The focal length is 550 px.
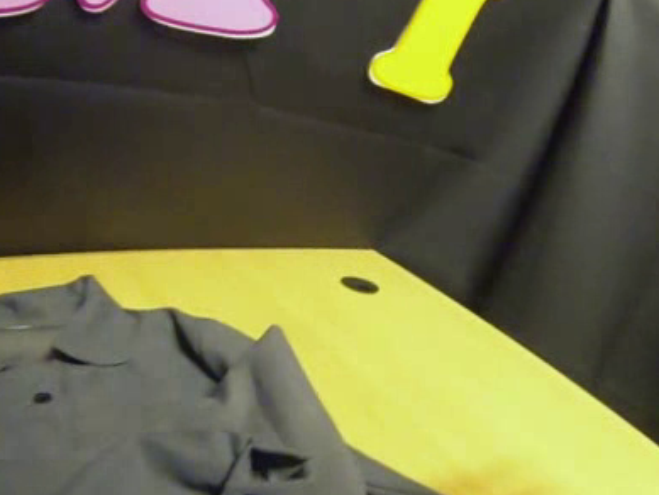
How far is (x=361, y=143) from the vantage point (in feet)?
2.416

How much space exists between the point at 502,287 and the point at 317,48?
49.6 centimetres

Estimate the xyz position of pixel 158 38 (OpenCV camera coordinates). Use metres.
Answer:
(-0.162, -0.257, 0.511)

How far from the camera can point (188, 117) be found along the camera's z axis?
586mm

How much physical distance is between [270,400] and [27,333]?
218 millimetres

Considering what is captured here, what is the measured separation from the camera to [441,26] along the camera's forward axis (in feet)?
2.245

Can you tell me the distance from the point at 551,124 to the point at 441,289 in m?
0.372

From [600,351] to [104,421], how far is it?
0.776 meters

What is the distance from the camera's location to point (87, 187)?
0.569m

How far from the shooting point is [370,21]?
63.0 cm

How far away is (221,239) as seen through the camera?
28.15 inches

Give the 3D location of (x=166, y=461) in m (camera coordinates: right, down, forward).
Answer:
(-0.090, 0.133, 0.268)

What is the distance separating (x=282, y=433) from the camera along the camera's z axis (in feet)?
1.088

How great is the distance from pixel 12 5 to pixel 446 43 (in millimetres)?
535

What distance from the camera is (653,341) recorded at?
2.630 feet

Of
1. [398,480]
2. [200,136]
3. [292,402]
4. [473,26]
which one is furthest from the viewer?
[473,26]

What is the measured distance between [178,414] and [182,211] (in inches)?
14.74

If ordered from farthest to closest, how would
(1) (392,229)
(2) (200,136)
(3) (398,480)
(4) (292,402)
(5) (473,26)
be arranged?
(1) (392,229)
(5) (473,26)
(2) (200,136)
(4) (292,402)
(3) (398,480)

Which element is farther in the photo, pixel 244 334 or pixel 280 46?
pixel 280 46

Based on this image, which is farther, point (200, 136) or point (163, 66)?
point (200, 136)

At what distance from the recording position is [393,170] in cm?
79.4

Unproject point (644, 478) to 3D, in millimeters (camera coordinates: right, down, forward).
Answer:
(320, 225, 421)
